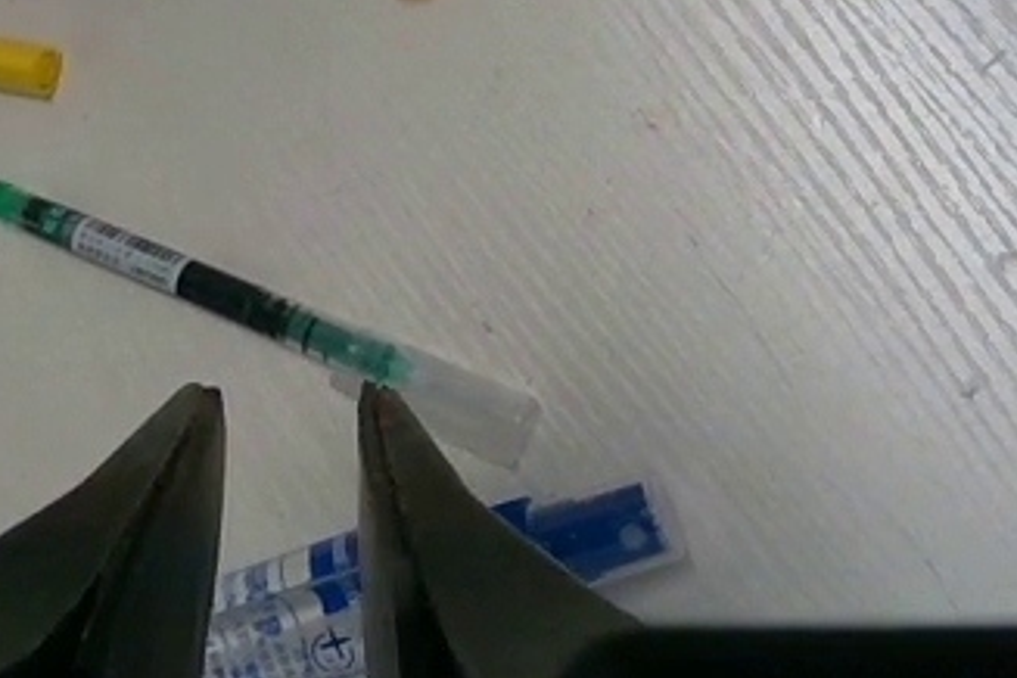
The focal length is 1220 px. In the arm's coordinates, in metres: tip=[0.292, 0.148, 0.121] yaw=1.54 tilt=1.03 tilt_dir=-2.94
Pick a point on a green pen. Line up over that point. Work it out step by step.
Green pen: at (486, 418)
Going straight down, the gripper lands at: (495, 414)
Error right in the image: about -0.002 m
Error up in the image: about -0.001 m
Image right, in the arm's axes = (cos(yaw), sin(yaw)) = (cos(1.54), sin(1.54)) = (0.031, 1.000)
Image up, in the arm's axes = (-sin(yaw), cos(yaw)) = (-1.000, 0.031)
Move = error right * image right + error up * image up = -0.002 * (0.031, 1.000) + (-0.001) * (-1.000, 0.031) = (0.001, -0.002) m
New position = tip + move = (0.292, 0.148) + (0.001, -0.002) = (0.293, 0.146) m
Distance to move = sqrt(0.001^2 + (-0.002)^2) = 0.002 m
Lined up before the move (within 0.02 m)? 0.002 < 0.02, so yes
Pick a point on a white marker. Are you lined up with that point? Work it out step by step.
White marker: at (4, 63)
Going straight down, the gripper lands at: (495, 414)
Error right in the image: about -0.118 m
Error up in the image: about 0.081 m
Image right, in the arm's axes = (cos(yaw), sin(yaw)) = (cos(1.54), sin(1.54)) = (0.031, 1.000)
Image up, in the arm's axes = (-sin(yaw), cos(yaw)) = (-1.000, 0.031)
Move = error right * image right + error up * image up = -0.118 * (0.031, 1.000) + 0.081 * (-1.000, 0.031) = (-0.085, -0.115) m
New position = tip + move = (0.292, 0.148) + (-0.085, -0.115) = (0.207, 0.033) m
Distance to move = sqrt((-0.085)^2 + (-0.115)^2) = 0.143 m
Lined up (within 0.02 m)? 0.143 >= 0.02, so no
